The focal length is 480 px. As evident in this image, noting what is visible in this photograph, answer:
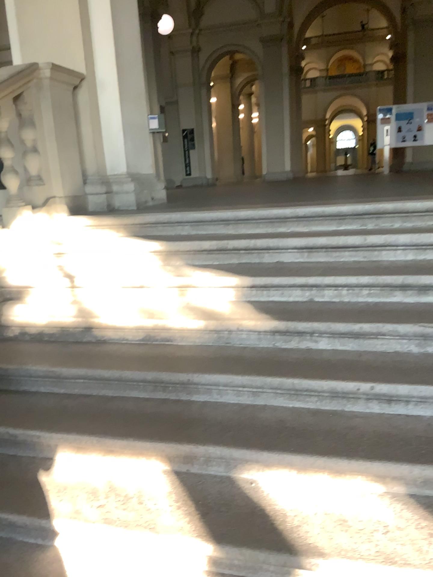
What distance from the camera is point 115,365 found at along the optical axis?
2.24m

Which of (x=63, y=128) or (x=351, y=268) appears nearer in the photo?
(x=351, y=268)

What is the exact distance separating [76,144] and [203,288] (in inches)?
73.2

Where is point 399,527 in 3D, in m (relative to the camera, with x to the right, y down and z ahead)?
(0.57, 0.76, 1.50)

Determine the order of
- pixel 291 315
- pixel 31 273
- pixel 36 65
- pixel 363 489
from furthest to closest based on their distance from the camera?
1. pixel 36 65
2. pixel 31 273
3. pixel 291 315
4. pixel 363 489

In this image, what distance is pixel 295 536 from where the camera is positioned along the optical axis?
1.48m

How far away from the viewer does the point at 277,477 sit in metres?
1.73

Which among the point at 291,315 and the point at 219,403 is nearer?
the point at 219,403

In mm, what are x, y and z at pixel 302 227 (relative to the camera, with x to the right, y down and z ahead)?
(504, -317, 2801)

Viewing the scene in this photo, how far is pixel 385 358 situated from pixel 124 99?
295cm

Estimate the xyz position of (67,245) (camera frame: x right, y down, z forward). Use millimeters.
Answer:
(-964, -238, 3139)

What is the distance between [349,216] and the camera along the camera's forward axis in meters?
2.81

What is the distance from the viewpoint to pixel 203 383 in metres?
2.07

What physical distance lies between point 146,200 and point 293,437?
8.97 ft

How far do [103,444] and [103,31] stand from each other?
3.21 metres

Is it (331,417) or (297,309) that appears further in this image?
(297,309)

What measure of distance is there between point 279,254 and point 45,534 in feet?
5.73

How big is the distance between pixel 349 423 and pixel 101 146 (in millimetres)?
2925

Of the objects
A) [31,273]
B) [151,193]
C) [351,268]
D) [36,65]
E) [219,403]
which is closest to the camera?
[219,403]

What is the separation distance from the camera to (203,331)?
2.33m

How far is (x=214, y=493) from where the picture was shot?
1.68 m

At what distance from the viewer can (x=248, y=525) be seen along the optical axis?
5.07 feet

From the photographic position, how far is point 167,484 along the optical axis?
175 cm
